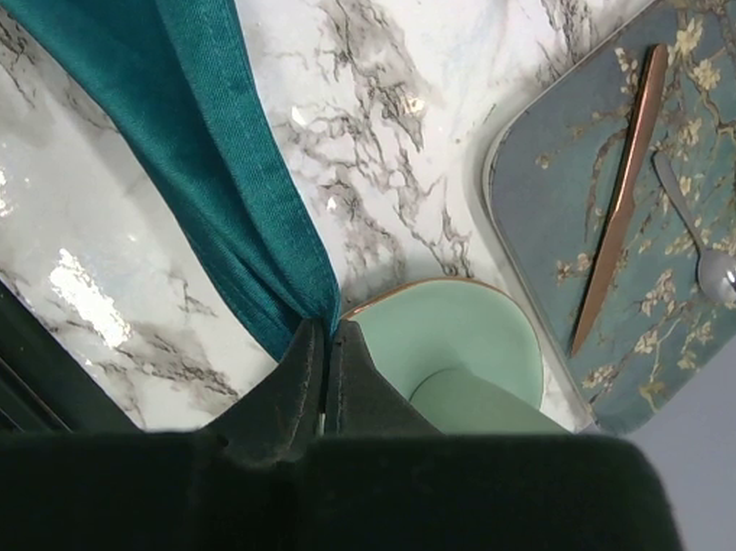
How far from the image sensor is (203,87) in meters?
0.216

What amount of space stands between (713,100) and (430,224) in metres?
0.232

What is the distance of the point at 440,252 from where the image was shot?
13.54 inches

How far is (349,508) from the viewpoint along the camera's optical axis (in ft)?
0.105

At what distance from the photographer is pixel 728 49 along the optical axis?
38.3 cm

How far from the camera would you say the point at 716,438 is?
0.467m

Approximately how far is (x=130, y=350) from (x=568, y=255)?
0.280 metres

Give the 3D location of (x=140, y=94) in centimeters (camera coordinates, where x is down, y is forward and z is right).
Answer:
(-7.0, 21.4, -8.8)

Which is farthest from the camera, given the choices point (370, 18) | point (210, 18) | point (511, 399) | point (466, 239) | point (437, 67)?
point (466, 239)

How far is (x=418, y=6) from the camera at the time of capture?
0.282 metres

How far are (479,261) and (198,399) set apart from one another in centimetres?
18.7

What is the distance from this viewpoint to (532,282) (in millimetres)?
381

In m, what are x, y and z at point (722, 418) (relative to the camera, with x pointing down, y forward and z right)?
(0.118, 0.475, 0.293)

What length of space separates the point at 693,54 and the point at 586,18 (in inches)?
3.75

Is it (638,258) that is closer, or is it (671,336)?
(638,258)

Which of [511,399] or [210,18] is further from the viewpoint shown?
[511,399]

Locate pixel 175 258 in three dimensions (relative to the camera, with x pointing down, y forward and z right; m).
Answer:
(-0.008, 0.274, -0.094)

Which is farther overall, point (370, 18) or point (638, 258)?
point (638, 258)

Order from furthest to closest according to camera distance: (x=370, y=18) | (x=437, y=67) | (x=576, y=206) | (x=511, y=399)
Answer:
1. (x=576, y=206)
2. (x=511, y=399)
3. (x=437, y=67)
4. (x=370, y=18)

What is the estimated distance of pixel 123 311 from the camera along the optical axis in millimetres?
272

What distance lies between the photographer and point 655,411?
0.485 meters

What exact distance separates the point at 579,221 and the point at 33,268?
319mm

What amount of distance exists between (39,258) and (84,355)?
0.053 m
